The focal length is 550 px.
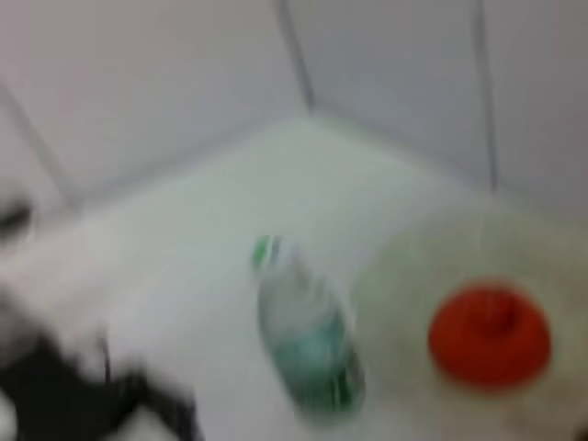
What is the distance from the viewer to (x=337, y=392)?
0.382 meters

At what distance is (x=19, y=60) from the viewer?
70.7cm

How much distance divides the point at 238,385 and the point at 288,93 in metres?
0.543

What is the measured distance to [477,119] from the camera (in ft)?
1.849

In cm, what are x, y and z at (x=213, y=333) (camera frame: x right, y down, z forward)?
(-8.1, 10.4, 51.8)

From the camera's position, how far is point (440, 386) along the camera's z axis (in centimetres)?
41.7

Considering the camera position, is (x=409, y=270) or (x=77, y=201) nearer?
(x=409, y=270)

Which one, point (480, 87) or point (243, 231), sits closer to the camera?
point (480, 87)

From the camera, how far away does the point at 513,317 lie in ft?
1.287

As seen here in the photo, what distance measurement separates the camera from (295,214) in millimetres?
643

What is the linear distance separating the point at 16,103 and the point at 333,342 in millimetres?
587

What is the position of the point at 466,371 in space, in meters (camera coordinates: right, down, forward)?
(0.118, 0.107, 0.399)

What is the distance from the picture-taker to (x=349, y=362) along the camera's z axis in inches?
14.87

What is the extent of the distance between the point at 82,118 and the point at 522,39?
1.895 feet

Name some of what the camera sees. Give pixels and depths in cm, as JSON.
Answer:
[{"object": "plate", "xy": [412, 276], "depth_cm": 49.1}, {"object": "red fruit", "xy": [489, 336], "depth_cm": 38.7}, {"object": "bottle", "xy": [307, 350], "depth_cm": 35.4}]

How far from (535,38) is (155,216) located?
0.480 meters

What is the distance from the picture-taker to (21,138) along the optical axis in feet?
2.478

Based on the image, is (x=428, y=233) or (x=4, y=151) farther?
(x=4, y=151)
